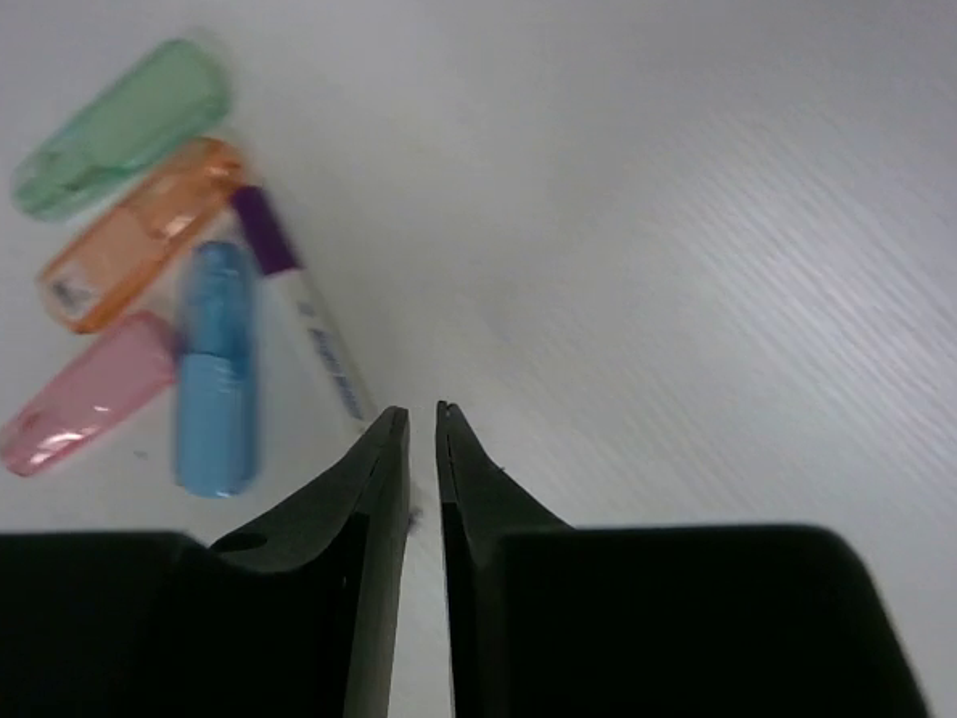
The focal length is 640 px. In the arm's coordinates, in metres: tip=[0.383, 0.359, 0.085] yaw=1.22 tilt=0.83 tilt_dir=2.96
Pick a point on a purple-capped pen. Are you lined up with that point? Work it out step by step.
Purple-capped pen: at (306, 305)
Going straight down, the gripper lands at: (458, 388)
Offset right in the image: about -0.049 m
Offset up in the image: about 0.026 m
Image right, in the arm's axes = (cos(yaw), sin(yaw)) = (cos(1.22), sin(1.22)) = (0.344, 0.939)
Image up, in the arm's axes = (-sin(yaw), cos(yaw)) = (-0.939, 0.344)
Move = offset right * image right + offset up * image up = -0.049 * (0.344, 0.939) + 0.026 * (-0.939, 0.344) = (-0.041, -0.037) m
New position = tip + move = (0.383, 0.359) + (-0.041, -0.037) = (0.342, 0.322) m
Length of the move = sqrt((-0.041)^2 + (-0.037)^2) = 0.055 m
Lined up (within 0.02 m)? 0.055 >= 0.02, so no
